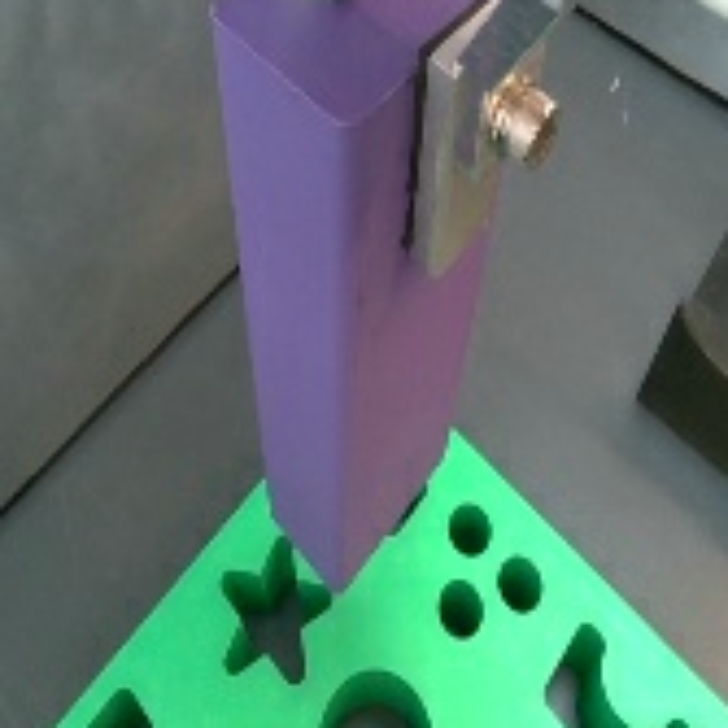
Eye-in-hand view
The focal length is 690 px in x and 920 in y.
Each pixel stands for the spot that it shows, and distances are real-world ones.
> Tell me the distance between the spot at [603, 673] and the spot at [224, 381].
~25.7 centimetres
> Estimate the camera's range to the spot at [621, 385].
~44.2 centimetres
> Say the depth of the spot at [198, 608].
~33.5 centimetres
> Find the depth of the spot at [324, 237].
~13.2 centimetres
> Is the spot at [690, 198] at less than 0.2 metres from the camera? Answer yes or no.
No
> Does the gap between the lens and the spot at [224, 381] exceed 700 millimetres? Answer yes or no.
No
